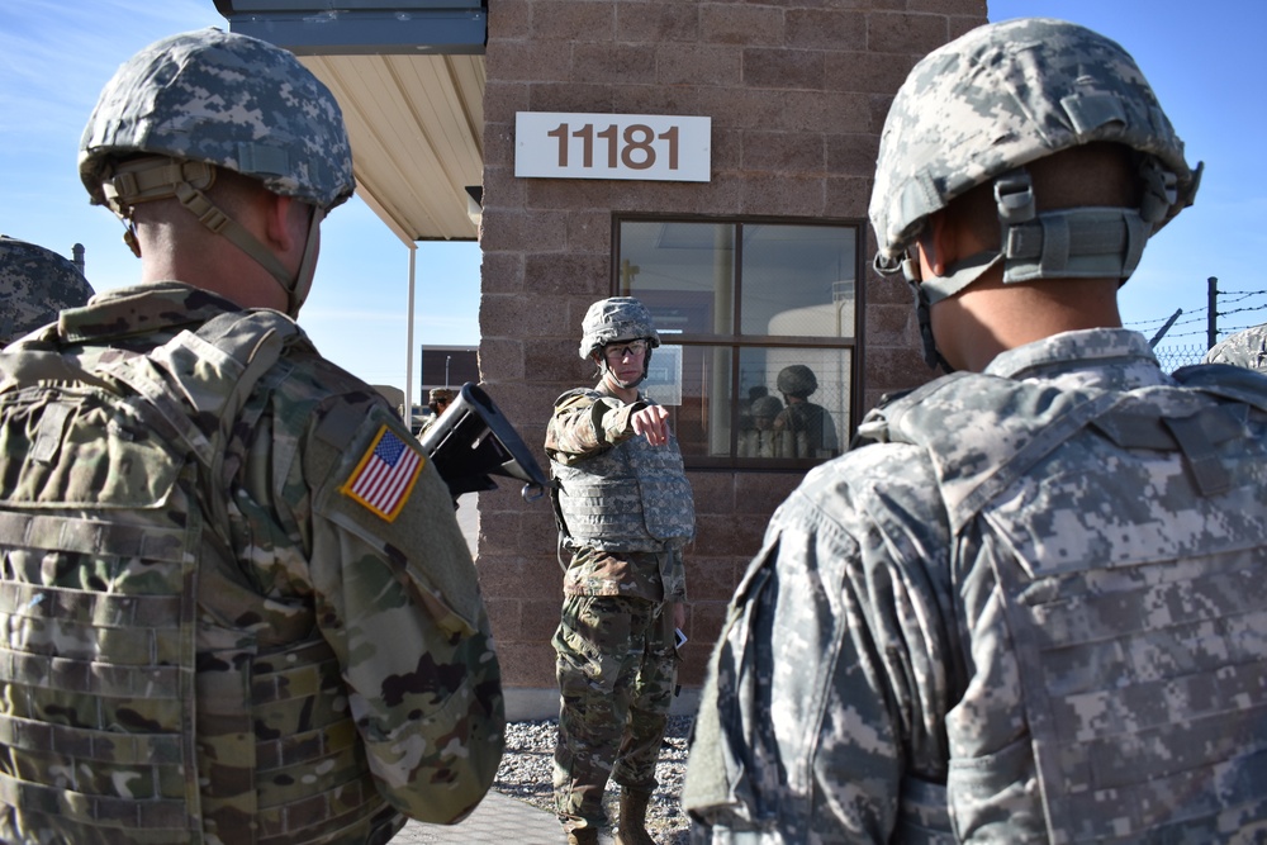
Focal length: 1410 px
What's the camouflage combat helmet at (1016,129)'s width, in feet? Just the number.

0.8

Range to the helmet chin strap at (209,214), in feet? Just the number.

4.2

